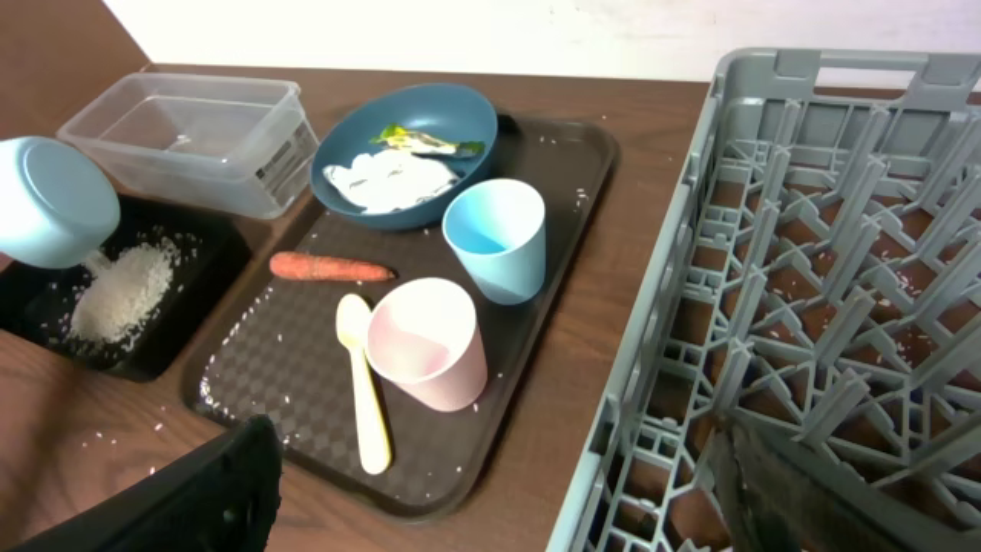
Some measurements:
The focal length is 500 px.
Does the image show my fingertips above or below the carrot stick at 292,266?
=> The fingertips appear below the carrot stick at 292,266 in the image.
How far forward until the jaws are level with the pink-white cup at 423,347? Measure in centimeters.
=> Roughly 24.1 centimeters ahead of the tips.
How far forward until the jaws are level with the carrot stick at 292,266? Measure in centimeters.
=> Roughly 35.8 centimeters ahead of the tips.
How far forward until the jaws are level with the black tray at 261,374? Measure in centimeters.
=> Roughly 28.4 centimeters ahead of the tips.
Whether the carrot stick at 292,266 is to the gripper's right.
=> No
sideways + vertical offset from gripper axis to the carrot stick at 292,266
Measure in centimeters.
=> In the gripper frame, pointing the fingers straight at the carrot stick at 292,266 calls for a shift of 18.6 centimeters to the left and 11.8 centimeters down.
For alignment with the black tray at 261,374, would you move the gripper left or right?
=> Confirmed: left.
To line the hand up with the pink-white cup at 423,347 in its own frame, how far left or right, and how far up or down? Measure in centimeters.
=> Move 4.7 centimeters to the left and 13.2 centimeters down.
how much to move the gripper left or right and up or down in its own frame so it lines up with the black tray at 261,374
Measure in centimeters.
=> To line the gripper up with the black tray at 261,374 in its own frame, it should move 19.8 centimeters to the left and 19.0 centimeters down.
